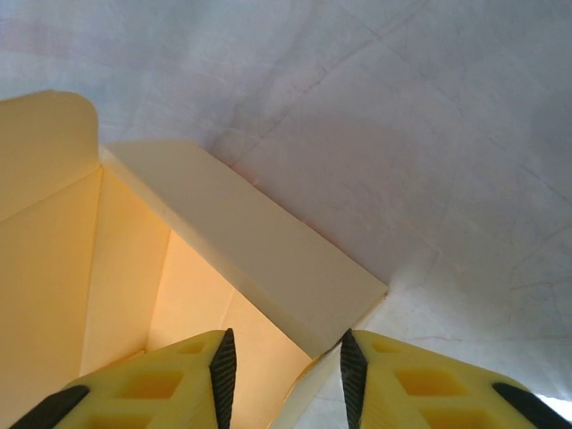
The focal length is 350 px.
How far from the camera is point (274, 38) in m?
0.123

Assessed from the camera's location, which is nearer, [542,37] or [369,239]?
[542,37]

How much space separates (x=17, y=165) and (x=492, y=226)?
128 millimetres

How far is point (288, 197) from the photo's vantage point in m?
0.132

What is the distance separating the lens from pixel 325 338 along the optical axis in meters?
0.084

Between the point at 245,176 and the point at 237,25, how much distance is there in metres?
0.057

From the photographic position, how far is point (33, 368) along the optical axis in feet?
0.431

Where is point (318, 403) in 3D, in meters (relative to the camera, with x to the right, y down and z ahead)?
(0.015, 0.076, 0.141)

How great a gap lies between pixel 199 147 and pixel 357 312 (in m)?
0.093

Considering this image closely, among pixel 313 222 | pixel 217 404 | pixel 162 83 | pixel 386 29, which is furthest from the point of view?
pixel 162 83

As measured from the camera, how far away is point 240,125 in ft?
0.462

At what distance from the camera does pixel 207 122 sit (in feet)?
0.502

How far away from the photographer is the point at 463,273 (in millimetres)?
97

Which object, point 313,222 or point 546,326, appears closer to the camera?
point 546,326

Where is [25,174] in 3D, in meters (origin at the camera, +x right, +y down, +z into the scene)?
(-0.072, -0.011, 0.097)

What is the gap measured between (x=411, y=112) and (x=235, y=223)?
0.061 metres

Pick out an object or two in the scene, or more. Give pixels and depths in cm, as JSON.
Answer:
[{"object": "pale side wall", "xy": [251, 246], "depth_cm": 10.2}]

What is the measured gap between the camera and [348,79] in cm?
10.9
